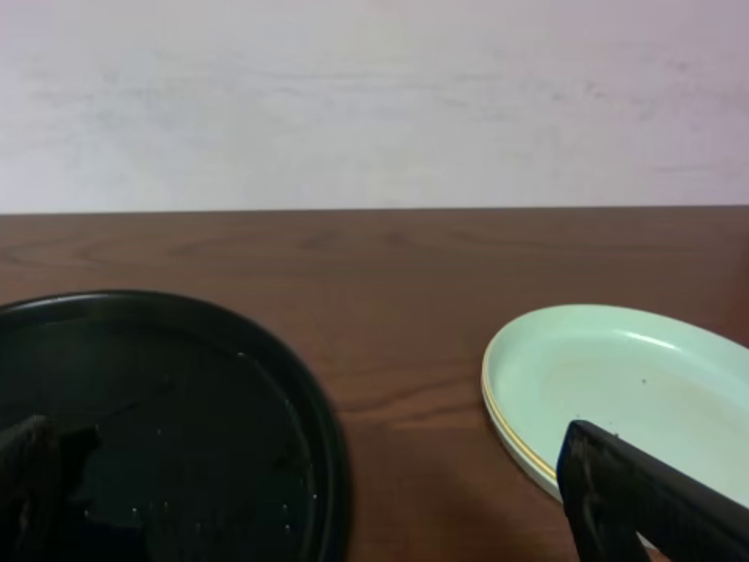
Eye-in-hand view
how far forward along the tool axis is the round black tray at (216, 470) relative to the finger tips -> 0.151 metres along the approach axis.
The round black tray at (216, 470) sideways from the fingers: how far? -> Around 0.052 metres left.
